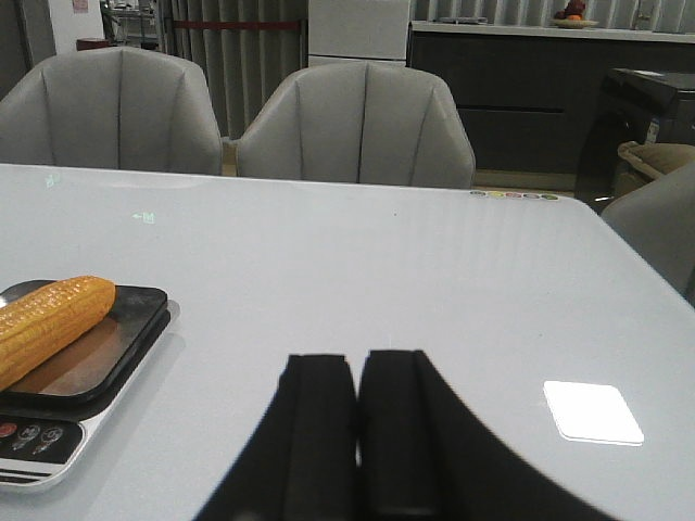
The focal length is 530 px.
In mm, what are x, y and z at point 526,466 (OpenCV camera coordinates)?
(26, 31, 76)

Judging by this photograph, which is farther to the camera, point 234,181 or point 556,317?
point 234,181

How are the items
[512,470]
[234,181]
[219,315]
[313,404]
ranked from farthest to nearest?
1. [234,181]
2. [219,315]
3. [313,404]
4. [512,470]

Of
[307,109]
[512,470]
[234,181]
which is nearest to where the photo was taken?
[512,470]

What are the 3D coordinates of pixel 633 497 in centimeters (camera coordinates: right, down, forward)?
(17.4, 15.0, 32.4)

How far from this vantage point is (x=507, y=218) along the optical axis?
0.752 metres

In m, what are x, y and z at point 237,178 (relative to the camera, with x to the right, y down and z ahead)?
(-0.176, -0.113, 0.876)

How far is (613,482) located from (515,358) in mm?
128

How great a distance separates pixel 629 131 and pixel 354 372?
1.702 metres

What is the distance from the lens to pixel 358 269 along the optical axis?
1.938 ft

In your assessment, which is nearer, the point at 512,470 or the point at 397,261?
the point at 512,470

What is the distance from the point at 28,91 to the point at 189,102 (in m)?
0.324

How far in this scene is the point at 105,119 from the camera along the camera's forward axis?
3.809 ft

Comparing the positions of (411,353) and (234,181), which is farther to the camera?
(234,181)

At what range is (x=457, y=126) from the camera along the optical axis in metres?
1.035

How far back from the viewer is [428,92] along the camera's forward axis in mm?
1089

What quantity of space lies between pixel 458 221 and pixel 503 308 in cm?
23.0

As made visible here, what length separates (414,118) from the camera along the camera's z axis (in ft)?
3.591

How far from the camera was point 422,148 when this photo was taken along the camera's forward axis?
42.55 inches

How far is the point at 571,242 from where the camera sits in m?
0.683

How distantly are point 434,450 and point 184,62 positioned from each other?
4.008ft

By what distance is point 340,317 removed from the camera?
1.632 feet

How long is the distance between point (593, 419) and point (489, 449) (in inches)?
13.99
